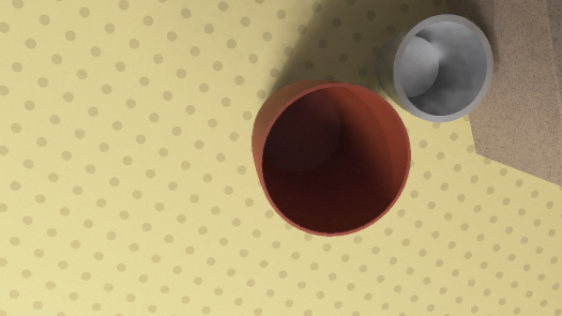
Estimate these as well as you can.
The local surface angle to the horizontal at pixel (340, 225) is 90°.
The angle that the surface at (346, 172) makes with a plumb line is 6°.
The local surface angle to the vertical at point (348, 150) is 8°.
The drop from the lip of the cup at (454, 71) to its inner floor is 38 millimeters.
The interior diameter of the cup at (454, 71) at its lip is 41 millimeters.
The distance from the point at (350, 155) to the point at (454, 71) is 67 millimeters.
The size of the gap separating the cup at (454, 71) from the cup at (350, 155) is 15 millimeters.
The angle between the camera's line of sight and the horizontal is 76°.
